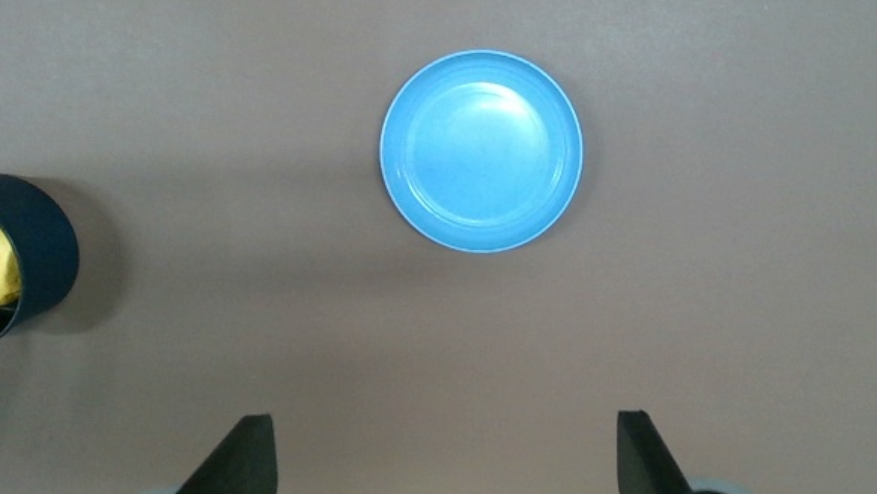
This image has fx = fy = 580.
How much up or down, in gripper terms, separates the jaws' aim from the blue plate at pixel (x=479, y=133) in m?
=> 0.09 up
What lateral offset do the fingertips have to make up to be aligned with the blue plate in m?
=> 0.01 to the right
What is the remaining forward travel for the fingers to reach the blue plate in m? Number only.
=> 0.43
